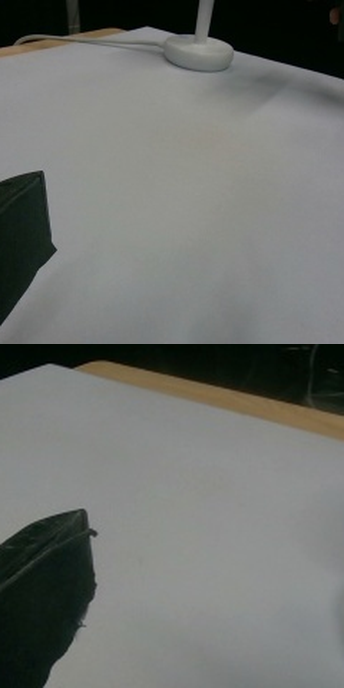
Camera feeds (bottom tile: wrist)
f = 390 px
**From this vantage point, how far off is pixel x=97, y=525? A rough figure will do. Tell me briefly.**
Around 34cm.

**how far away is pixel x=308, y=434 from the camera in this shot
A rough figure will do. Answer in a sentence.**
I'd say 41cm.

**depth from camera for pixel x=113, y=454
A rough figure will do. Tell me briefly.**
About 43cm.

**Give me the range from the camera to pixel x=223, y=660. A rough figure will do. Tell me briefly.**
About 23cm from the camera.

